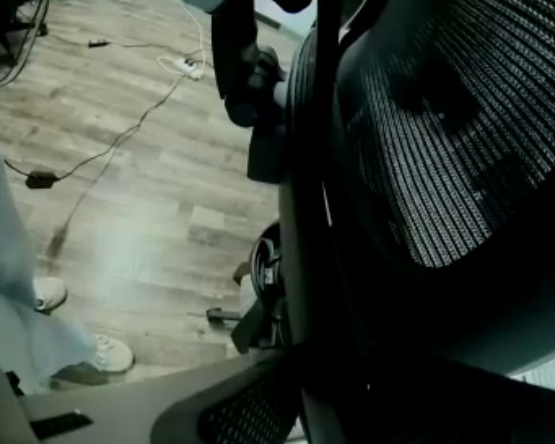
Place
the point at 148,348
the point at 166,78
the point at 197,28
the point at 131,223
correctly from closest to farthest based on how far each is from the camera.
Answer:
the point at 148,348 < the point at 131,223 < the point at 166,78 < the point at 197,28

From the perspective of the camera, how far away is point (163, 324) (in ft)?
2.978

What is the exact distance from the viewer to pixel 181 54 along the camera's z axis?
1665 mm

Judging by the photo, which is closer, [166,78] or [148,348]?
[148,348]

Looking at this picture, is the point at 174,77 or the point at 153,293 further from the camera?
the point at 174,77

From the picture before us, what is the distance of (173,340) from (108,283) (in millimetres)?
334

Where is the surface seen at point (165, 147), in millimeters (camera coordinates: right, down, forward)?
(-599, -388, 1262)

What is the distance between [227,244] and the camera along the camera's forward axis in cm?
115.5

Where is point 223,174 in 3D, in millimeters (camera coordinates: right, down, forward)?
(-292, -252, 1333)

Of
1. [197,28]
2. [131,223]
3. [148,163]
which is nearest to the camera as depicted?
[131,223]

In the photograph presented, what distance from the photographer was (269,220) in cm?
132.2

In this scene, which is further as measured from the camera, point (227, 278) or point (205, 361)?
point (227, 278)

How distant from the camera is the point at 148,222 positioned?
3.486 ft

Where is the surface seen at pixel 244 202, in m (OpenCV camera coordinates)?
(-0.172, -0.102, 1.311)

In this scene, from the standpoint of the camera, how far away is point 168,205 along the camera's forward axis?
44.43 inches

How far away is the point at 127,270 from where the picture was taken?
37.11 inches

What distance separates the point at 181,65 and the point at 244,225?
130.4cm

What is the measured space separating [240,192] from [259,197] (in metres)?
0.111

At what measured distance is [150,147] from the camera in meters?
1.227

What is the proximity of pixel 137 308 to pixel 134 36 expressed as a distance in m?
1.919

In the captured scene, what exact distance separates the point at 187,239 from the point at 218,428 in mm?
1105

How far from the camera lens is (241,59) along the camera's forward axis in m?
0.191

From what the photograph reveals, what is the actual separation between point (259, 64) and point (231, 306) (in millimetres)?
981
